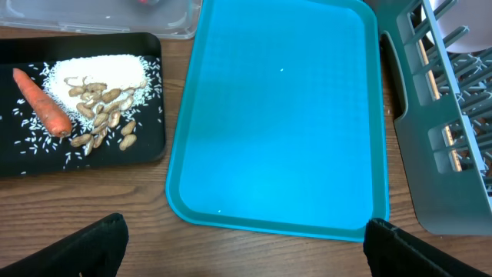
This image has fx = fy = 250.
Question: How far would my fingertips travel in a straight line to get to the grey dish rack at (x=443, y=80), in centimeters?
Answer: 36.9

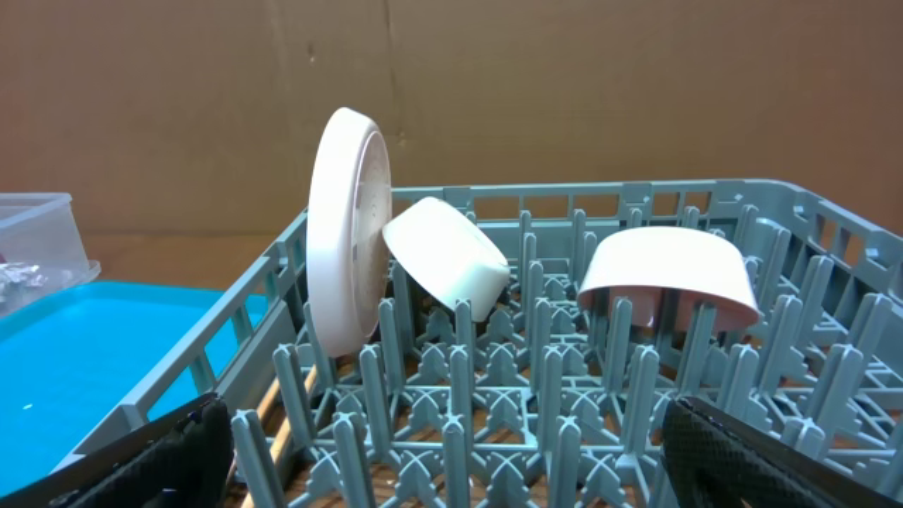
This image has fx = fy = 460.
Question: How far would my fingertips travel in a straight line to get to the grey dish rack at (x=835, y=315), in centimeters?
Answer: 43.5

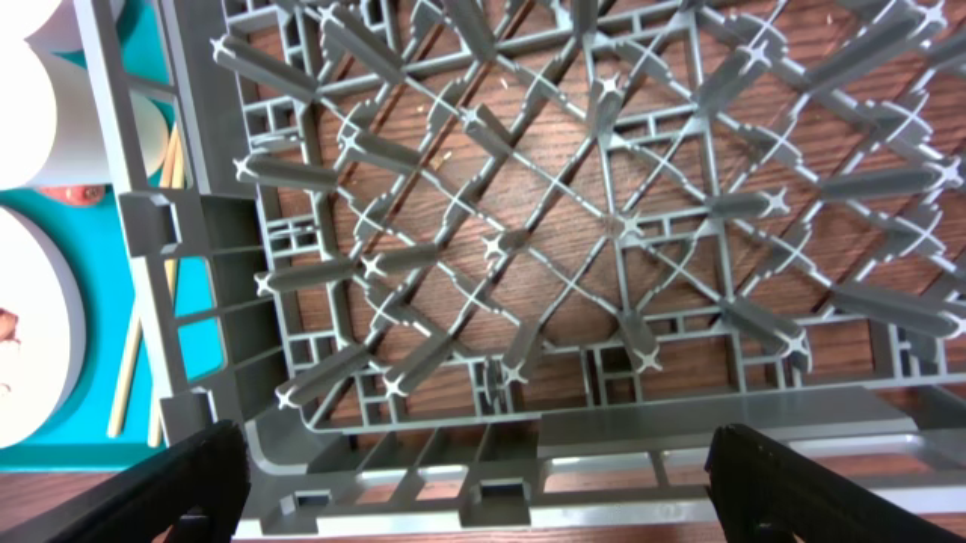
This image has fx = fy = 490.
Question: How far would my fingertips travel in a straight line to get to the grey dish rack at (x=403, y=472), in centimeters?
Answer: 17.2

